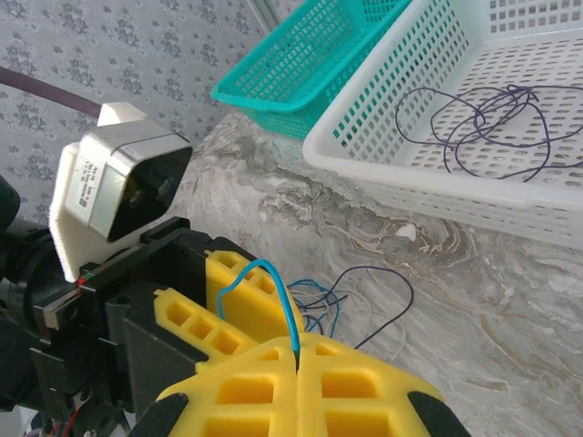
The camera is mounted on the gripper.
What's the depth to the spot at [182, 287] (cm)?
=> approximately 19 centimeters
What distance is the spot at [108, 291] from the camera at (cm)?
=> approximately 15 centimeters
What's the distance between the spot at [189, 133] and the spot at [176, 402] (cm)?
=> approximately 79 centimeters
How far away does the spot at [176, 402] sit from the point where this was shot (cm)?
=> approximately 6 centimeters
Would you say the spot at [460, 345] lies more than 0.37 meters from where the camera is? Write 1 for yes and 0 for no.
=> 0
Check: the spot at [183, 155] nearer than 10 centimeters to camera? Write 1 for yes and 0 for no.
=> 0
